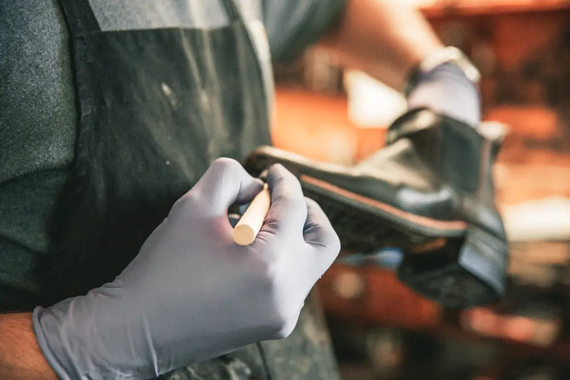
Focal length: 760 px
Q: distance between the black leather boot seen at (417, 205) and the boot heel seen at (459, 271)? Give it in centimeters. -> 7.8 cm
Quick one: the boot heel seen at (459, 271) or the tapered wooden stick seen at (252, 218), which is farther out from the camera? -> the boot heel
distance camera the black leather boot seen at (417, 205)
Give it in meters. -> 0.627 m
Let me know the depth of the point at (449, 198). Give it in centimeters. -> 65.7 cm
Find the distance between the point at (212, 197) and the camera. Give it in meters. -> 0.532 m
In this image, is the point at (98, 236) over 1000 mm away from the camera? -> no
